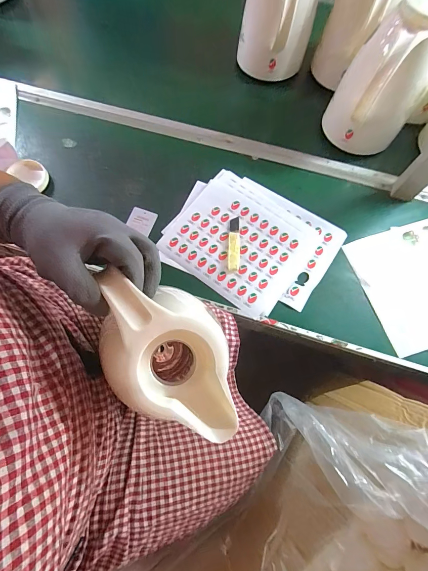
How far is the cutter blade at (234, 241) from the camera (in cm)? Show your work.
Opposite edges: (233, 217), (233, 272)
Physical span: about 9.8 cm
Span in the image = 272 - 217 = 55 px
Focal length: about 290 px
Depth = focal length * physical span / span in the image = 290 * 9.8 / 55 = 51.7 cm
